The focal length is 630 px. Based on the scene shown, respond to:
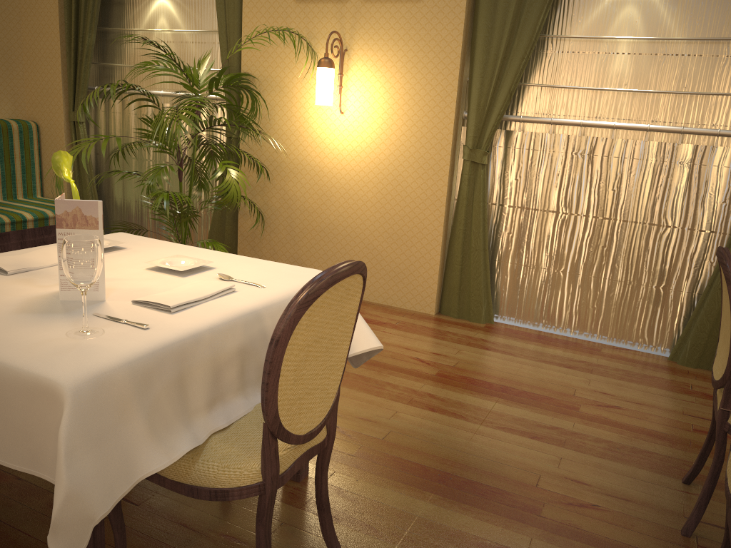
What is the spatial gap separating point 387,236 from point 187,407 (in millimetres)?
2918

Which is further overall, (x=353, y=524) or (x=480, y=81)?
(x=480, y=81)

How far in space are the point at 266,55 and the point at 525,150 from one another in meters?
1.94

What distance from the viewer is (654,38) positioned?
3.57m

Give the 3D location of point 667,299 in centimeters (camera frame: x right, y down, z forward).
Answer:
(182, 15, 381)

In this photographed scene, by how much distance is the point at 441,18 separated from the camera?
389 centimetres

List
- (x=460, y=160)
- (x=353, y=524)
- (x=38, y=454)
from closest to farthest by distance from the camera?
(x=38, y=454) → (x=353, y=524) → (x=460, y=160)

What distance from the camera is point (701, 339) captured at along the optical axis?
3.61m

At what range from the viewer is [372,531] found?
2033 mm

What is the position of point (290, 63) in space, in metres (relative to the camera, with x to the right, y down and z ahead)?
(-0.53, -1.47, 4.41)

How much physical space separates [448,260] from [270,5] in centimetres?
215

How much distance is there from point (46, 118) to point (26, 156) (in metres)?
0.38

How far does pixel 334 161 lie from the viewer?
4.41 meters

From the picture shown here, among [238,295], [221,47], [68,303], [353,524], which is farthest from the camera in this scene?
[221,47]

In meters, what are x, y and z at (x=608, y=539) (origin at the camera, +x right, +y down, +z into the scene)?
(0.80, 0.87, 2.08)

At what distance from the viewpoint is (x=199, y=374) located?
62.0 inches

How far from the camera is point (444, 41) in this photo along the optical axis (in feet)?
12.8

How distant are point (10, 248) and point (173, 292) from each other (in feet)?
12.4

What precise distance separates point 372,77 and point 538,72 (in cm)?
105

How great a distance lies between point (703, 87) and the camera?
3562 mm

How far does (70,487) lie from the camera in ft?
3.87

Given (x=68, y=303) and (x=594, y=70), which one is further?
(x=594, y=70)

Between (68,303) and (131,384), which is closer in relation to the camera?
(131,384)
